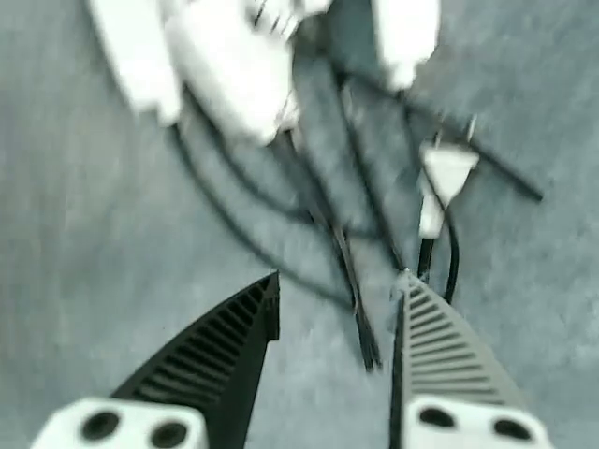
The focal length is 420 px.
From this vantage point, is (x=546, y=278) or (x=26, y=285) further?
(x=26, y=285)

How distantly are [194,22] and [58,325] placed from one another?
7.00 inches

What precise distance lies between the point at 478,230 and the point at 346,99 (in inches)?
3.38

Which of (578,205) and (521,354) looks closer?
(578,205)

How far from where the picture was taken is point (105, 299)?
222mm

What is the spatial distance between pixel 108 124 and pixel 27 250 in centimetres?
8.1

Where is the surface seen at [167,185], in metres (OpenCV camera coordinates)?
(-0.063, -0.018, 0.201)

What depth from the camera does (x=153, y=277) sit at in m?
0.216

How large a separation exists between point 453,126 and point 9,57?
199 millimetres

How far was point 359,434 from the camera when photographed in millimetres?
236

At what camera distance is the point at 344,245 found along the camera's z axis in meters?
0.198

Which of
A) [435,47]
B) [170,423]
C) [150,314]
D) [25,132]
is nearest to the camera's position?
[170,423]

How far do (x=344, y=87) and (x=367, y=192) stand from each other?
1.82 inches

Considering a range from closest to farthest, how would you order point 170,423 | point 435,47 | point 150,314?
point 170,423
point 435,47
point 150,314

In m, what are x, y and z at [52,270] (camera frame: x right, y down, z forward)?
(-0.127, 0.024, 0.219)

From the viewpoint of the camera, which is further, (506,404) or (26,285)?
(26,285)

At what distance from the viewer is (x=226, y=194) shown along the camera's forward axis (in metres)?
0.200

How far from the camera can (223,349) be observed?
97mm

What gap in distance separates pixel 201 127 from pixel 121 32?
1.97 inches

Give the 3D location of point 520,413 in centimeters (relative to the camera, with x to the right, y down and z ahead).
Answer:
(3.9, 3.4, 7.5)

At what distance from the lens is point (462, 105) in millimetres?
181

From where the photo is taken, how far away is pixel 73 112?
19.4 centimetres

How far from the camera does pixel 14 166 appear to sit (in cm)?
20.4
